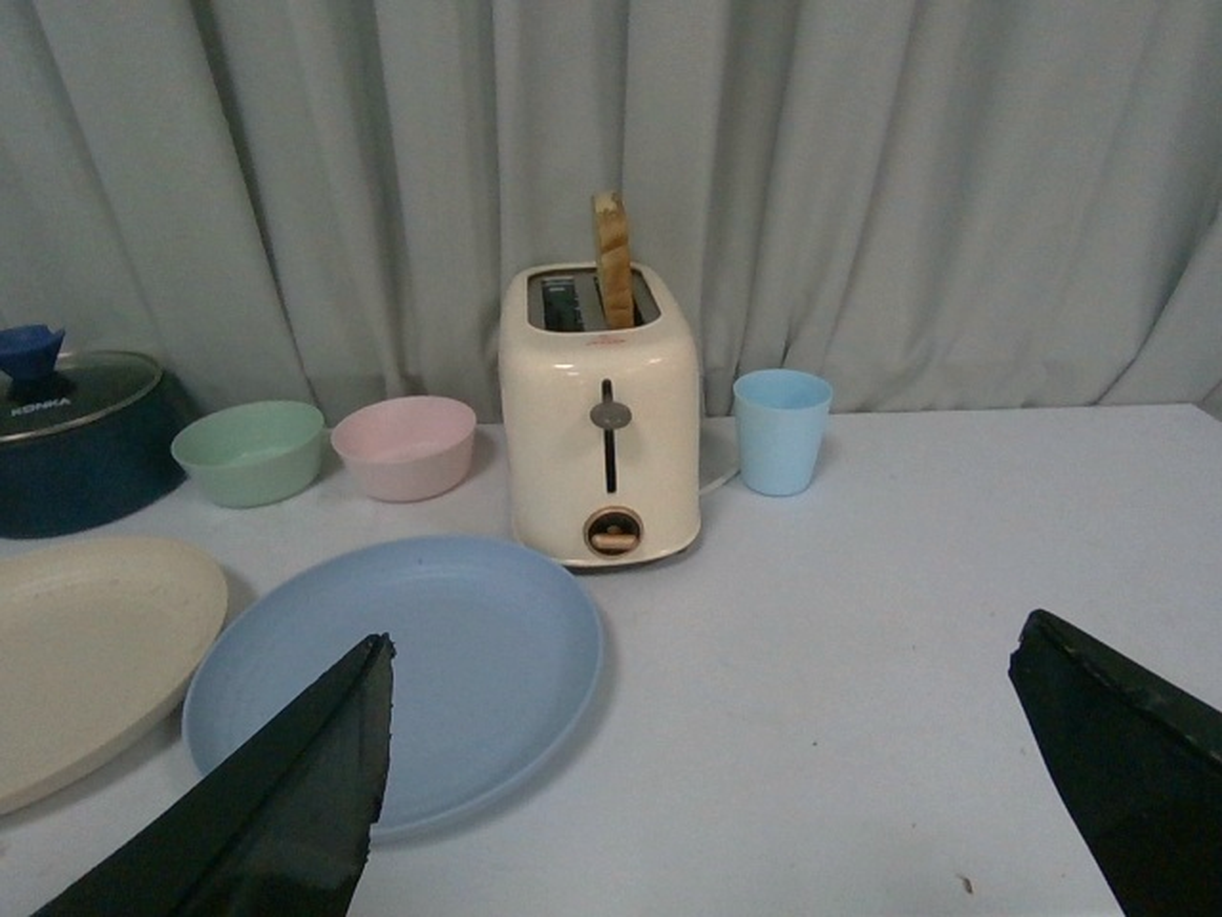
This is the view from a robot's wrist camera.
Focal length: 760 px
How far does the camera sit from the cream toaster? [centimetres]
46.3 cm
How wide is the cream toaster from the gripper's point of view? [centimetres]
12.8 cm
